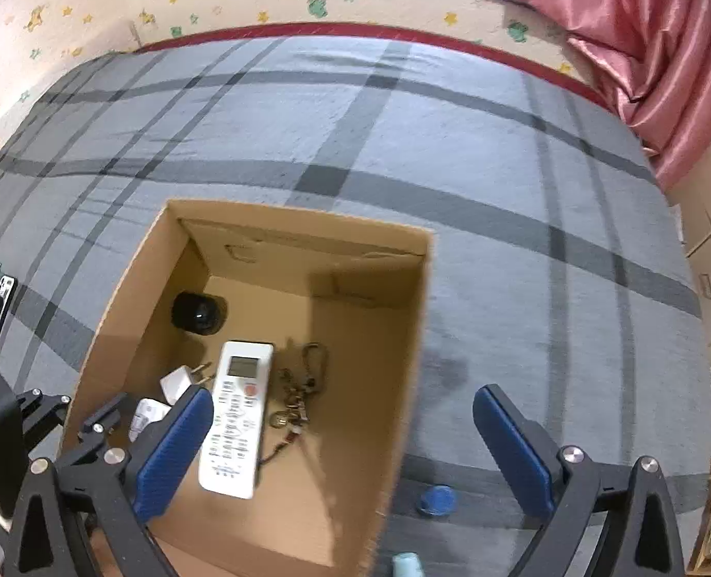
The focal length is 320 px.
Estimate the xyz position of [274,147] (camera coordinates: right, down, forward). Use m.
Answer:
(-0.116, -0.205, 0.416)

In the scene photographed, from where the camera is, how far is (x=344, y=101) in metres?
0.474

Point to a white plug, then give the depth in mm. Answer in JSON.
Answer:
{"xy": [178, 381], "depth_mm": 237}

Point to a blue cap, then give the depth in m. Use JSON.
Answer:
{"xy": [434, 500], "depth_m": 0.212}

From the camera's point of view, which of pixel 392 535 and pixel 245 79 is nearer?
pixel 392 535

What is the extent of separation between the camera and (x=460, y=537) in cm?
19.6

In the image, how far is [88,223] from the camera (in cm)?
35.8

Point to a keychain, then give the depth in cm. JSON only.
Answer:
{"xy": [299, 392], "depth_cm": 25.4}

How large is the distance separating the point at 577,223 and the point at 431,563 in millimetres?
444

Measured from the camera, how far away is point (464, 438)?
240mm

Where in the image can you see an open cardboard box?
(405, 351)

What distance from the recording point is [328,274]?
0.267 m

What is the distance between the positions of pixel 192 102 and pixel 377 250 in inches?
22.30

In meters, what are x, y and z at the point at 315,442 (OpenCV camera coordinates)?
(-0.033, 0.127, 0.238)

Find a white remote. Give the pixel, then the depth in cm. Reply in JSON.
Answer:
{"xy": [237, 412], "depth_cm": 23.1}

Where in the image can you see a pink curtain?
(660, 42)

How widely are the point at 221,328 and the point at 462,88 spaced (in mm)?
591

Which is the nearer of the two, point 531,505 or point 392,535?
point 531,505

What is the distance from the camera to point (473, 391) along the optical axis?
260 millimetres

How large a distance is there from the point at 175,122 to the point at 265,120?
0.652 ft

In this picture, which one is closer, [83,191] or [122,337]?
[122,337]

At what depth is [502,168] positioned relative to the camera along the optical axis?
40.4cm

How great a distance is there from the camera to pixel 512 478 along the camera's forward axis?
0.074m
